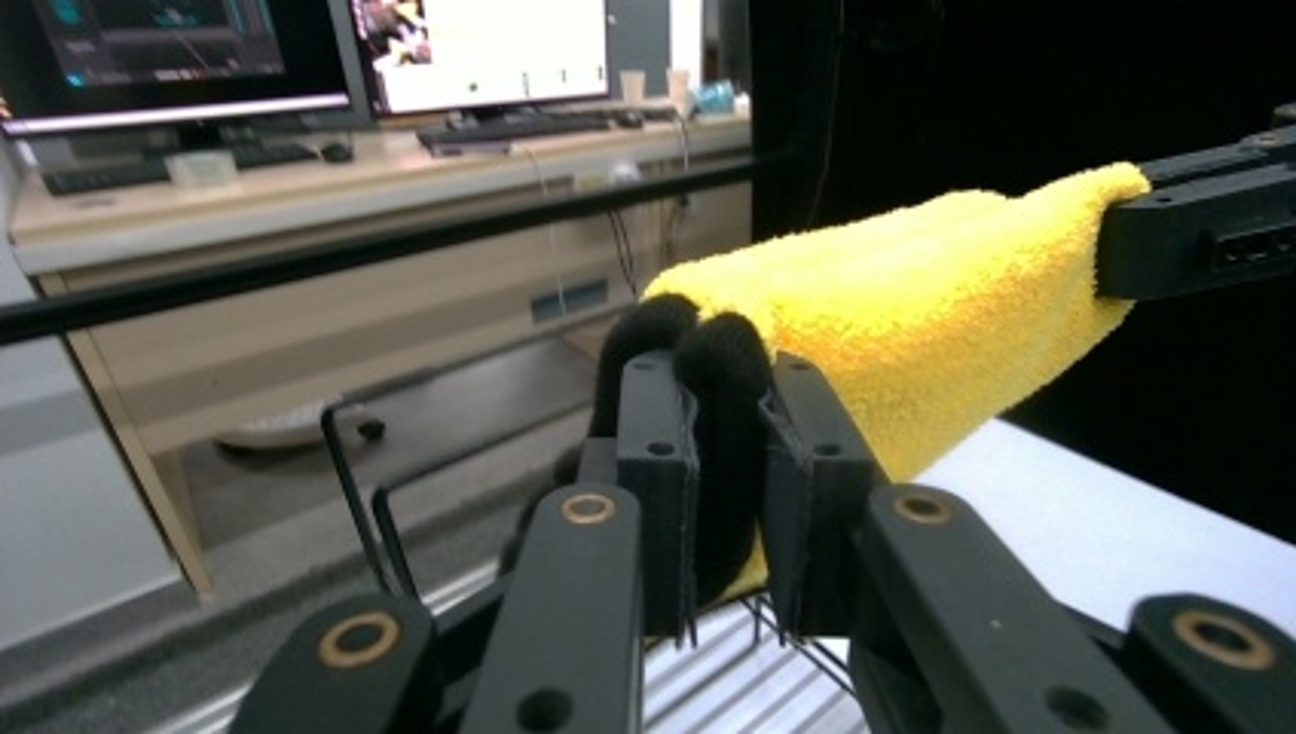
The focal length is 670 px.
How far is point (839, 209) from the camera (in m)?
1.506
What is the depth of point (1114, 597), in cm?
45.9
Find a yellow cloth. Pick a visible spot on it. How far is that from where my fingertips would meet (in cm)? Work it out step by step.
Where the fingertips would meet: pixel (705, 411), depth ≈ 11.4 cm
Yellow cloth: pixel (933, 298), depth ≈ 12.4 cm
Forward = object depth - fingertip depth = 12.4 - 11.4 = 1.0 cm
Right of the fingertips ≈ 4.4 cm
Down from the fingertips ≈ -2.0 cm
Distance = sqrt(forward^2 + right^2 + down^2) = sqrt(1.0^2 + 4.4^2 + (-2.0)^2) = 4.9 cm
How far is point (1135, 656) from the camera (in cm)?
5.3
